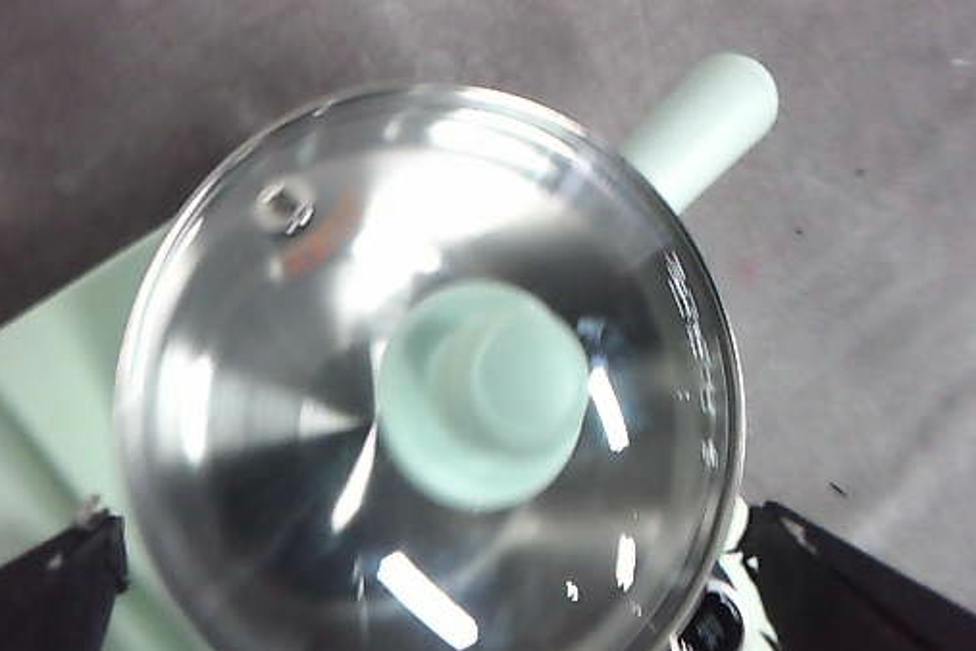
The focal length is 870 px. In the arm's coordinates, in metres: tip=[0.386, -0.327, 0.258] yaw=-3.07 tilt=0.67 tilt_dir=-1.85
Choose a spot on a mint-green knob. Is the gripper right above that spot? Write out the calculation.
Mint-green knob: pixel (482, 380)
Spot straight below the gripper: (348, 546)
Gap right in the picture ≈ 0.018 m
Gap up in the picture ≈ 0.031 m
Picture right, in the arm's axes = (cos(yaw), sin(yaw)) = (cos(-3.07), sin(-3.07)) = (-0.997, -0.072)
Picture up, in the arm's axes = (-sin(yaw), cos(yaw)) = (0.072, -0.997)
Move = gap right × picture right + gap up × picture up = 0.018 × (-0.997, -0.072) + 0.031 × (0.072, -0.997) = (-0.016, -0.032) m
New position = tip + move = (0.386, -0.327) + (-0.016, -0.032) = (0.370, -0.359) m
Length of the move = √((-0.016)² + (-0.032)²) = 0.036 m
Lined up (within 0.02 m)? 0.036 ≥ 0.02, so no
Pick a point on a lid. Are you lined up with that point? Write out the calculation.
Lid: pixel (430, 382)
Spot straight below the gripper: (348, 546)
Gap right in the picture ≈ 0.011 m
Gap up in the picture ≈ 0.032 m
Picture right, in the arm's axes = (cos(yaw), sin(yaw)) = (cos(-3.07), sin(-3.07)) = (-0.997, -0.072)
Picture up, in the arm's axes = (-sin(yaw), cos(yaw)) = (0.072, -0.997)
Move = gap right × picture right + gap up × picture up = 0.011 × (-0.997, -0.072) + 0.032 × (0.072, -0.997) = (-0.009, -0.033) m
New position = tip + move = (0.386, -0.327) + (-0.009, -0.033) = (0.377, -0.360) m
Length of the move = √((-0.009)² + (-0.033)²) = 0.034 m
Lined up (within 0.02 m)? 0.034 ≥ 0.02, so no
